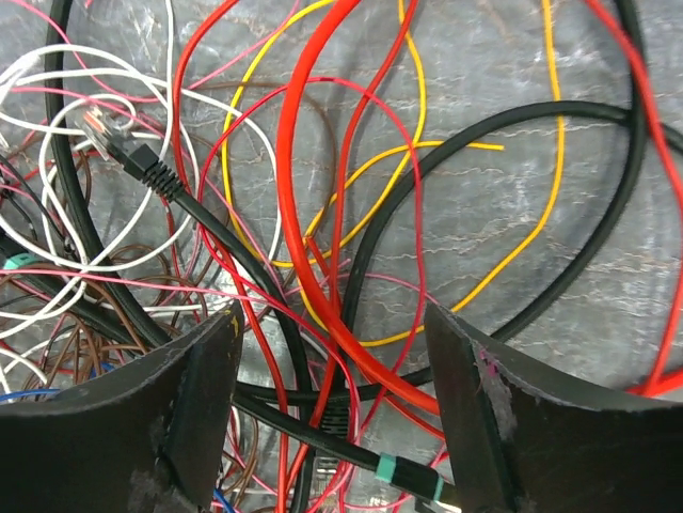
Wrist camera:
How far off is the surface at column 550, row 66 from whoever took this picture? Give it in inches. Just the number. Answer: 7.1
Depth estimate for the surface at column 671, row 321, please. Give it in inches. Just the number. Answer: 6.8
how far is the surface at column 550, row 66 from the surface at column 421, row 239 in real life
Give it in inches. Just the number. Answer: 3.8
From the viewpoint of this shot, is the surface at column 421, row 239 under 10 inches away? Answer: Yes.
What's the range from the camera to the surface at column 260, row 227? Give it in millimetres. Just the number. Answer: 184
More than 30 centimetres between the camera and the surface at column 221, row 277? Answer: No.
